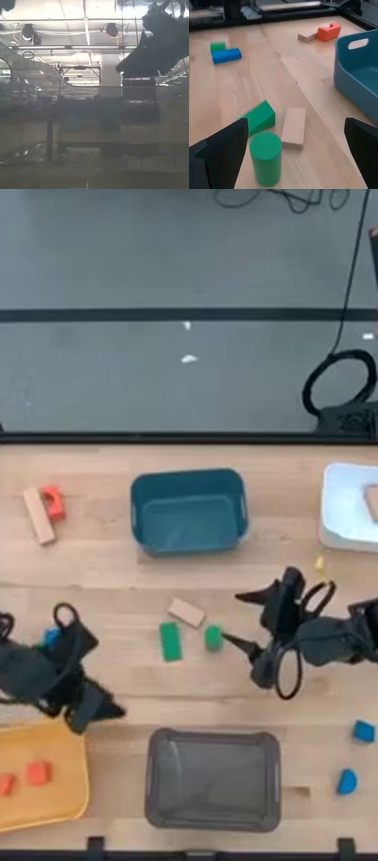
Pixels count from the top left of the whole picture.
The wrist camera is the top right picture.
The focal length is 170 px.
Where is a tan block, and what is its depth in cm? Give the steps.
Location: (293, 126)
Edges: (283, 127), (304, 129)
Size in the image = √((304 - 283)² + (129 - 127)²) = 21 px
Real size ≈ 2.8 cm
Depth = focal length × real size / size in the image = 170 × 2.8 / 21 = 22.7 cm
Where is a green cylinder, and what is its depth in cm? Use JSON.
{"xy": [265, 151], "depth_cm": 14.8}
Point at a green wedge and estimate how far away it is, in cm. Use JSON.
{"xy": [257, 117], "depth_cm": 23.0}
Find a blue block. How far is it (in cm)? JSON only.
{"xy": [224, 53], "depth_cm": 35.4}
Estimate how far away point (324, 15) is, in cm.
57.7
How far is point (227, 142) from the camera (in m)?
0.072
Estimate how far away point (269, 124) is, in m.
0.233
